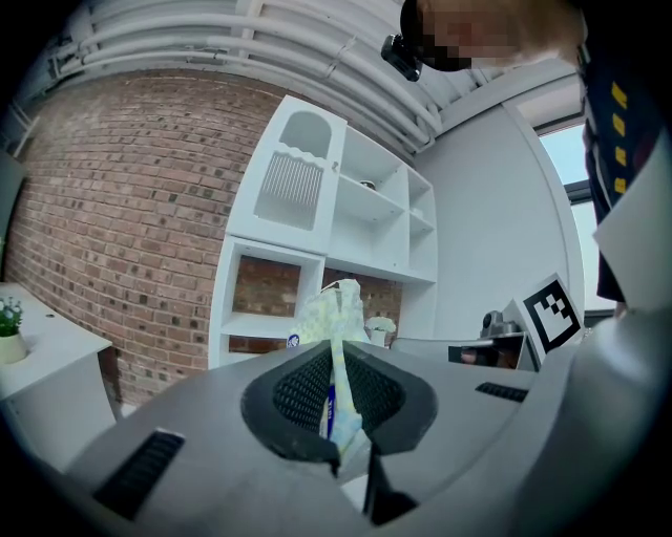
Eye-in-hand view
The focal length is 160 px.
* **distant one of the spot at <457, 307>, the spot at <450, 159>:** spot at <450, 159>
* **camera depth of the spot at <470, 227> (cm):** 92.3
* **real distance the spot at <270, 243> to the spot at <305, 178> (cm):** 25.2
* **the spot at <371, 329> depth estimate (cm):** 70.4
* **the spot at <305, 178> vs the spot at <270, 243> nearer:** spot at <270, 243>
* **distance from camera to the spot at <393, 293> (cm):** 109.7
